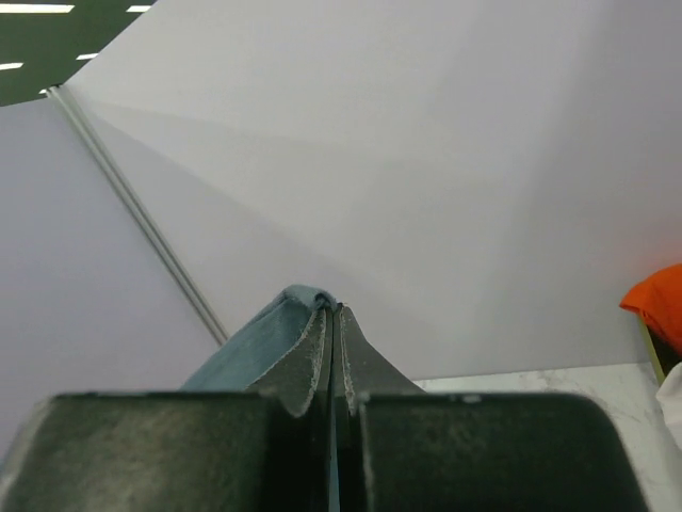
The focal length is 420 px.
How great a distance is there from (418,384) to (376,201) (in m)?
0.449

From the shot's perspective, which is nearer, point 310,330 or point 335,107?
point 310,330

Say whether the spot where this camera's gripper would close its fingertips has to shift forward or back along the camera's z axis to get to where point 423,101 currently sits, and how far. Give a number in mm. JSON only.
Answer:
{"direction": "forward", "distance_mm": 510}

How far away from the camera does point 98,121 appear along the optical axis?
3.051ft

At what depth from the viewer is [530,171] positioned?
65.2 centimetres

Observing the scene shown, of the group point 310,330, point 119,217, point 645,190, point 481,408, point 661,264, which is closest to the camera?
point 481,408

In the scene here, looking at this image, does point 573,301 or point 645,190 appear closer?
point 645,190

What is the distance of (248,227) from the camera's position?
92.8 cm

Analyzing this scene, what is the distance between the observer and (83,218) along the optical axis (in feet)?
3.014

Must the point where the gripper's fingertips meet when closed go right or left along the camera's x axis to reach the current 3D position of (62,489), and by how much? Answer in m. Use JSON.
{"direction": "left", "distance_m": 0.018}

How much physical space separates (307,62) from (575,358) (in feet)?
2.408

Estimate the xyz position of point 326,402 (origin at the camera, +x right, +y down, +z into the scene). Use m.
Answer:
(-0.002, 0.025, 0.073)

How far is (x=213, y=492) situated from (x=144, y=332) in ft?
3.501

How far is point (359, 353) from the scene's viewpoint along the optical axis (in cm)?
10.0

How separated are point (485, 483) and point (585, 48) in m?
0.676

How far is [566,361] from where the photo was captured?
0.803 meters

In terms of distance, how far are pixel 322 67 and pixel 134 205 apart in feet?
1.944

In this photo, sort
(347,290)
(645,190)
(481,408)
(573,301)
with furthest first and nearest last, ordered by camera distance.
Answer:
1. (347,290)
2. (573,301)
3. (645,190)
4. (481,408)

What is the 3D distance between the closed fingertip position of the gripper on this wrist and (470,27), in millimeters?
588

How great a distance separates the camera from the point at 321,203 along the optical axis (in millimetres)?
826

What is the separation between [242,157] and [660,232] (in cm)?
73.4

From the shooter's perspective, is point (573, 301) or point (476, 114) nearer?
point (476, 114)

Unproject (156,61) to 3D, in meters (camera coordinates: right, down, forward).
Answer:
(-0.355, -0.380, 0.802)

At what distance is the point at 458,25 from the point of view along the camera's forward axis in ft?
1.933

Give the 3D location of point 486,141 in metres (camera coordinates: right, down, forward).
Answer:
(0.232, -0.182, 0.654)

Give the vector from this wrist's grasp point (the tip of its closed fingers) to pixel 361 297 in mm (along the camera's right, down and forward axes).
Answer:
(51, 66, 763)

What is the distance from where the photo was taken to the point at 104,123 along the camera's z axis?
925 millimetres
